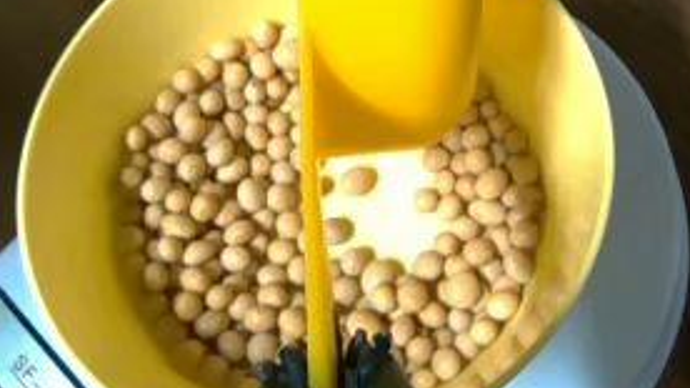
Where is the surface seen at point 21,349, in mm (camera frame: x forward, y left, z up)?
(218, 87, -42)

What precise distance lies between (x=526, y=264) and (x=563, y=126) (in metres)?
0.031

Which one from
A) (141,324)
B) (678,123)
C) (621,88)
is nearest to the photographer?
(141,324)

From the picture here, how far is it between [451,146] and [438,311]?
40mm

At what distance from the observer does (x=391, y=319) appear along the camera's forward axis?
0.592ft

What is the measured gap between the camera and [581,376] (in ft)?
0.599

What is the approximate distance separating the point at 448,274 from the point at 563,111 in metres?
0.044

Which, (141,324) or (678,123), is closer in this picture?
(141,324)

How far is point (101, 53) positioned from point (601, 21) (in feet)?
0.509

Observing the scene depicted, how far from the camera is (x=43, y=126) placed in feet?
0.557

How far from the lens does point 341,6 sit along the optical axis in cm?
12.5

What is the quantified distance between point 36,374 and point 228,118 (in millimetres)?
87

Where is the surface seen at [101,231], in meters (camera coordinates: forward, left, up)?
(0.180, 0.055, -0.008)

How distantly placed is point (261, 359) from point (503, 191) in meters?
0.066

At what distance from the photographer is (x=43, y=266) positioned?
16.0cm

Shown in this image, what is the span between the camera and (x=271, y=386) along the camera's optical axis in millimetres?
93

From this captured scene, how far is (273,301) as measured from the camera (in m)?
0.181

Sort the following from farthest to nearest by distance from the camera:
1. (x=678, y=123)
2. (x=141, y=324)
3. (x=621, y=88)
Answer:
(x=678, y=123), (x=621, y=88), (x=141, y=324)

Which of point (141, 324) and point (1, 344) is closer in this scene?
point (141, 324)

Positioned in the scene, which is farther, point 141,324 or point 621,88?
point 621,88

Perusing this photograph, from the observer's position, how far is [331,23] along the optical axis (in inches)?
4.95

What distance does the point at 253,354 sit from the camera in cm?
17.7

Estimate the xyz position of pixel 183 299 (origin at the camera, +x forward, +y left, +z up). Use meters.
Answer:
(0.179, 0.036, -0.023)
